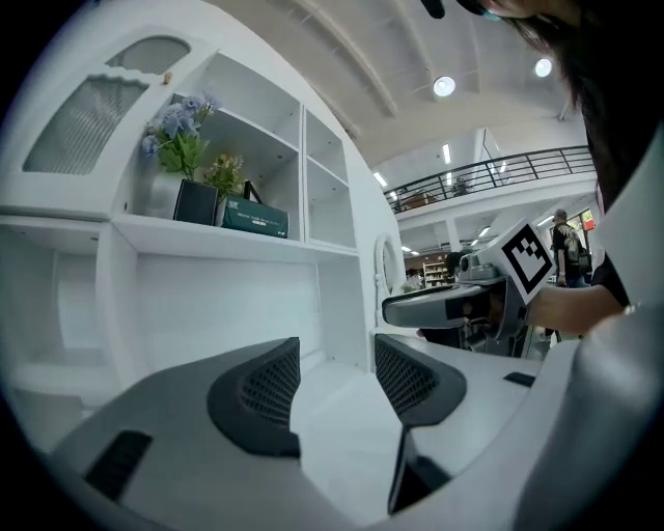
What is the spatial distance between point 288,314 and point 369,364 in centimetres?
40.0

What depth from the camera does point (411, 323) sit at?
5.34 inches

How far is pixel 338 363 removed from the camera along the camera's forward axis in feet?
2.150

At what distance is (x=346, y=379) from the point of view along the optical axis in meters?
0.531

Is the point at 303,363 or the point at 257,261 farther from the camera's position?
the point at 303,363

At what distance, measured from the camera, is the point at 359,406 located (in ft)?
1.302

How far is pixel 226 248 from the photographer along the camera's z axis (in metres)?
0.341

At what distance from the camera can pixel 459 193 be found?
3.238 m

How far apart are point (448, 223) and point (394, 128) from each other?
329.1 centimetres

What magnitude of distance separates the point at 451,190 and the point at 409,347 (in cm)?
480.0

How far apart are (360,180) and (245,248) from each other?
1421 mm

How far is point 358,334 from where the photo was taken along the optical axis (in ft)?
2.025

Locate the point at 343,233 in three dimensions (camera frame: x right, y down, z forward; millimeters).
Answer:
(45, -122, 671)

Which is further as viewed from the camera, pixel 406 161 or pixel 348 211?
pixel 406 161

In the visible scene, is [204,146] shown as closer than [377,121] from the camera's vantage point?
Yes

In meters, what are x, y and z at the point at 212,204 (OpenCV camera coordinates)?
(-0.266, -0.126, 0.282)

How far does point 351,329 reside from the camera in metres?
0.640

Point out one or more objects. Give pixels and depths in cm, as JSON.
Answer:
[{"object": "tissue pack", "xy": [255, 218], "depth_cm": 31.2}]
